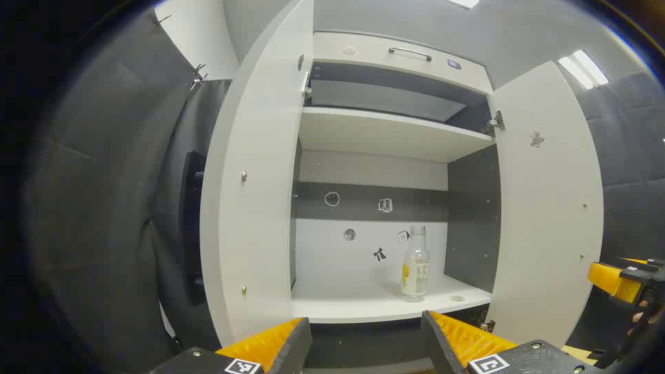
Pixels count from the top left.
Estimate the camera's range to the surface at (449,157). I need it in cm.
63.8 centimeters
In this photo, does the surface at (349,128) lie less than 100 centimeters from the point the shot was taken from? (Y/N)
Y
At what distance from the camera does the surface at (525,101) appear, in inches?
12.4 inches
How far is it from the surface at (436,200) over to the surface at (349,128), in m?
0.403 meters
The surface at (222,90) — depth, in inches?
40.4 inches
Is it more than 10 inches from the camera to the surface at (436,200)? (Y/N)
Y
